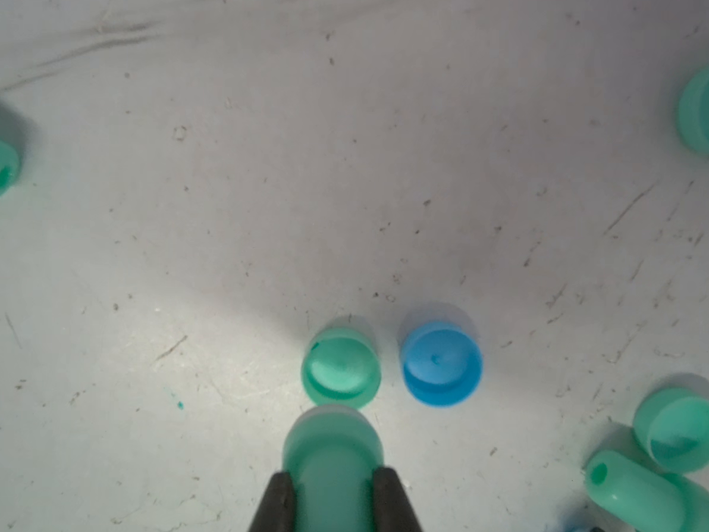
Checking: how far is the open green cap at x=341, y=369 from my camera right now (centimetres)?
13.7
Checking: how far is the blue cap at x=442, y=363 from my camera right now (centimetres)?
13.9
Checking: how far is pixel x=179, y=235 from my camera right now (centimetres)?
12.8
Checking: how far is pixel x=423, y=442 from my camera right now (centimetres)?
14.7
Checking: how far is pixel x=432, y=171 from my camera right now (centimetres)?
12.8
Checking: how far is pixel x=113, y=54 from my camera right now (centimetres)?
11.7
